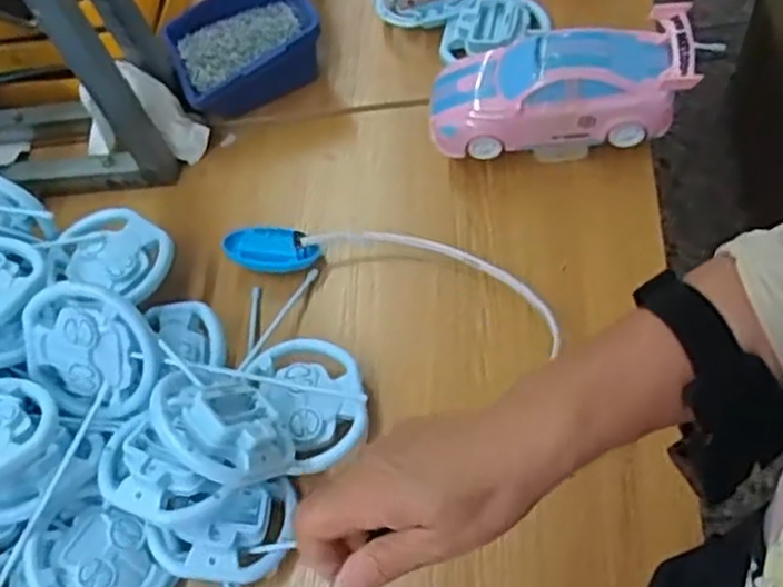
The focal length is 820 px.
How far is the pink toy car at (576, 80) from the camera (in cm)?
64.1
